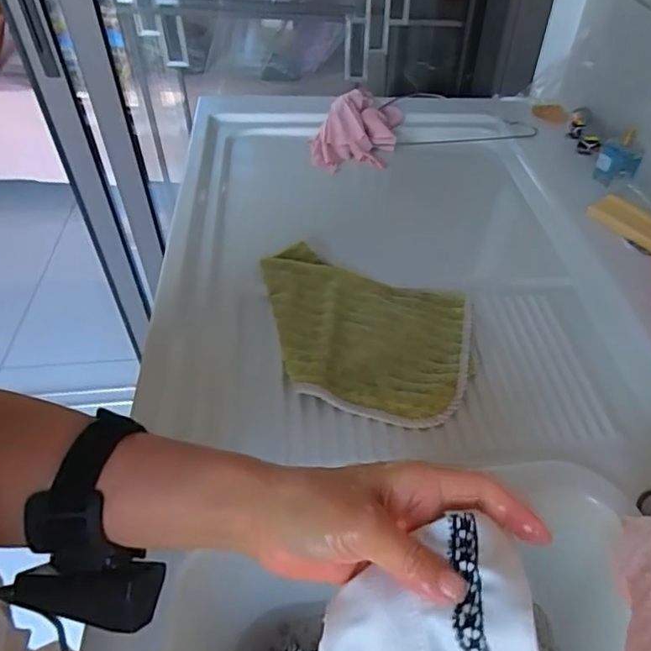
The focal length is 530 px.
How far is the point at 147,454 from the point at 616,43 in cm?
87.1

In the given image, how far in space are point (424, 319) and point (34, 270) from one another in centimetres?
206.9

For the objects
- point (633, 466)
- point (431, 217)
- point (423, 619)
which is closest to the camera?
point (423, 619)

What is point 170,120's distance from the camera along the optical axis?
2013 millimetres

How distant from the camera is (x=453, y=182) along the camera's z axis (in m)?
0.87

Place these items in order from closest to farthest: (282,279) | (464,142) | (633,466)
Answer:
(633,466) → (282,279) → (464,142)

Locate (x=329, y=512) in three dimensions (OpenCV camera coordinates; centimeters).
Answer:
(0.4, 8.7, 26.3)

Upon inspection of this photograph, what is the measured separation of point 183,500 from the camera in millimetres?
293

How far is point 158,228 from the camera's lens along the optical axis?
1139 millimetres

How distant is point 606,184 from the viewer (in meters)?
0.67

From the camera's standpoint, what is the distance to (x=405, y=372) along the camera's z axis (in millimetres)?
527

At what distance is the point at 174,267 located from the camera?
1.19 meters

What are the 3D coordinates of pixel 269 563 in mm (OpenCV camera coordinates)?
(-26, 120, 291)

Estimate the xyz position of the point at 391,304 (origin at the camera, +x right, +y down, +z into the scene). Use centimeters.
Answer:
(7.7, -2.5, 58.8)

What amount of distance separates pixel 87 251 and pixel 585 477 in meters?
2.07

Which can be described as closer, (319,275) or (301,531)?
(301,531)

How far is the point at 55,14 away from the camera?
840 mm

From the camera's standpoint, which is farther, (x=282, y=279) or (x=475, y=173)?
(x=475, y=173)

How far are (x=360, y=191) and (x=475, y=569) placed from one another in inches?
30.84

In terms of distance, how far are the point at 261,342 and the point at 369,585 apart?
935 mm

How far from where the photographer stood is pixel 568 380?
54.1cm

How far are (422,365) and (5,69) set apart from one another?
1.90 metres
